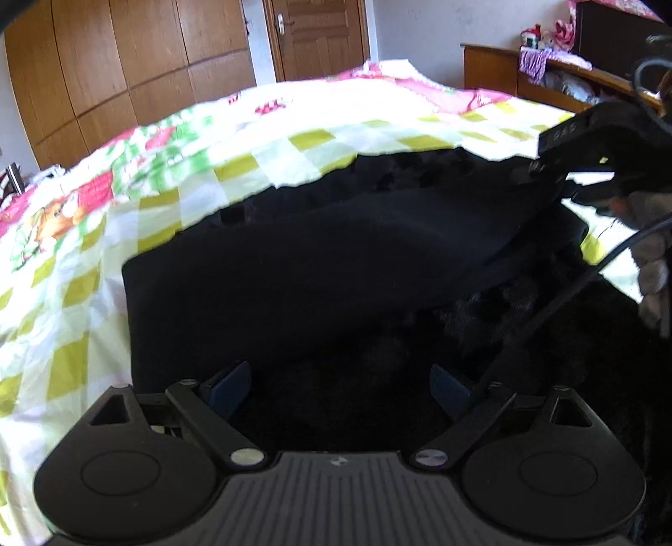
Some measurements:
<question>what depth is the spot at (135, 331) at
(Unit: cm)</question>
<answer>16.4</answer>
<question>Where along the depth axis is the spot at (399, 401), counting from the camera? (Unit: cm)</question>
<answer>14.8</answer>
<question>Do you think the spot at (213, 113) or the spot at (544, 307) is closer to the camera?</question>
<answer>spot at (544, 307)</answer>
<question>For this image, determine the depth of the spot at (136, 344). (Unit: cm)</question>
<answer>15.8</answer>
